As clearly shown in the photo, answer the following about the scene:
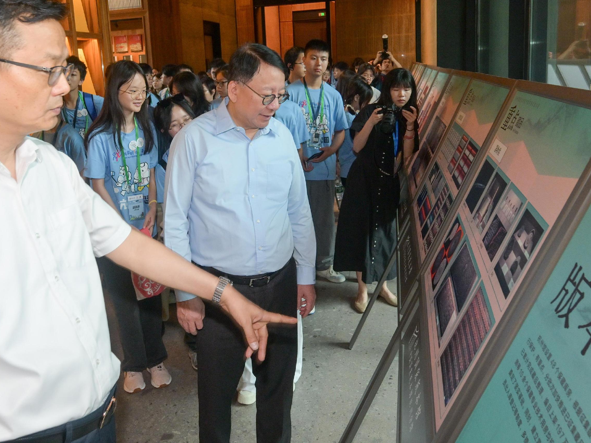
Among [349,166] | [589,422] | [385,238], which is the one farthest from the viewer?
[349,166]

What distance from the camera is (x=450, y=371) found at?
1.16 metres

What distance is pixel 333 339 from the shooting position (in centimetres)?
383

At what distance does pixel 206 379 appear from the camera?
2.28 metres

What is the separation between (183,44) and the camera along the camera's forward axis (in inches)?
553

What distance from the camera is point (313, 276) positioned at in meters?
2.38

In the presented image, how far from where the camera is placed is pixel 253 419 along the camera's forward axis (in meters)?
2.96

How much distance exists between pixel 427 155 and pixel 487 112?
1126mm

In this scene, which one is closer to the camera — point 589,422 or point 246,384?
point 589,422

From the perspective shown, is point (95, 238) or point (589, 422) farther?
point (95, 238)

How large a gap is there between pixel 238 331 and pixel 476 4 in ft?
13.5

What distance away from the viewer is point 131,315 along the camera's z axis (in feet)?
10.5

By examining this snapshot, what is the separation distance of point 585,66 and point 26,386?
8.61 ft

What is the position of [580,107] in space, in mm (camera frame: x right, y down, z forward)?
(465, -187, 1078)

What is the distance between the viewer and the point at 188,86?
479 centimetres

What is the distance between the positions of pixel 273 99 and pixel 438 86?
191 centimetres

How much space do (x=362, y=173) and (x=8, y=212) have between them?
299 centimetres

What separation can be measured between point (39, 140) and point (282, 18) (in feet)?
60.9

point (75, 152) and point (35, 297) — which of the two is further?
point (75, 152)

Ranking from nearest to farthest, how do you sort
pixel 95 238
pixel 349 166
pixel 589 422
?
pixel 589 422 → pixel 95 238 → pixel 349 166

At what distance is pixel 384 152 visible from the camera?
12.4 ft

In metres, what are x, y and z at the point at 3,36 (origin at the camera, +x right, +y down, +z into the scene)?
(-0.53, -0.34, 1.10)

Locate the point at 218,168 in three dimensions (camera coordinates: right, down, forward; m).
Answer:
(-0.27, -0.18, 2.18)
